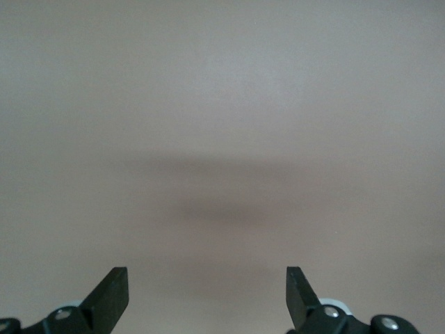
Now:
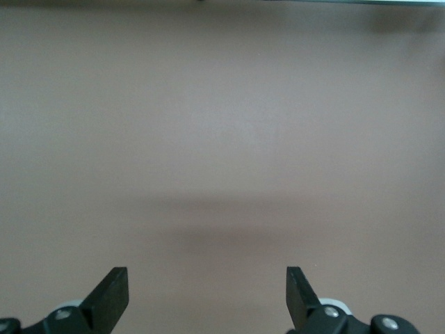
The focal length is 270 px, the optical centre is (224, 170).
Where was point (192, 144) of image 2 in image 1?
[207, 91]
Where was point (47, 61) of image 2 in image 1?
out of view
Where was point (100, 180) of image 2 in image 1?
[102, 130]
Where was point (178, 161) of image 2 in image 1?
[190, 111]
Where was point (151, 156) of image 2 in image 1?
[160, 104]
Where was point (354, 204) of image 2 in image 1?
[386, 167]
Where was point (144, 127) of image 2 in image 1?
[152, 69]
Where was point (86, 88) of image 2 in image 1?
[83, 18]
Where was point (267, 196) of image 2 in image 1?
[289, 154]
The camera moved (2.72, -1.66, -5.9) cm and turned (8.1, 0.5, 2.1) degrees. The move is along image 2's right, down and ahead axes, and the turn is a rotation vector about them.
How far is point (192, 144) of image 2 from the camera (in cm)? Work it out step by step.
Match in image 1: (207, 91)
Lens distortion: small
Corrected for the turn = (207, 91) rotated by (-8.1, -0.5, -2.1) degrees = (203, 132)
Disparity in y = 132 − 144 = -12 px
Pixels from centre = 132 − 170 = -38 px
Depth = (focal length × move down − pixels from centre × move ahead) / disparity = (270 × (-1.66) − (-38) × (-5.9)) / (-12) = (-448.2 − 224.2) / (-12) = -672.4 / (-12) = 56.0 cm
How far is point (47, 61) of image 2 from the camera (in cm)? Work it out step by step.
Match in image 1: out of view, so can't triangulate
Depth ≈ 54.3 cm
